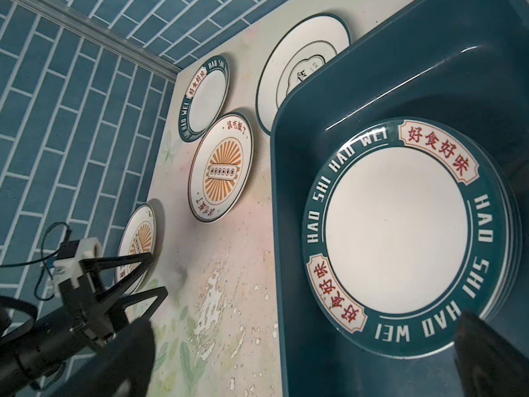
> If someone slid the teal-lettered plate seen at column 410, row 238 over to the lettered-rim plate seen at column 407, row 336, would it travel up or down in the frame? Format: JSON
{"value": "down"}
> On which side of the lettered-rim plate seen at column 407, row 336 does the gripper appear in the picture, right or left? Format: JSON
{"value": "left"}
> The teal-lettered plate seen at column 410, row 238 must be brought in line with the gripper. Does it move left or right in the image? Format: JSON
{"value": "left"}
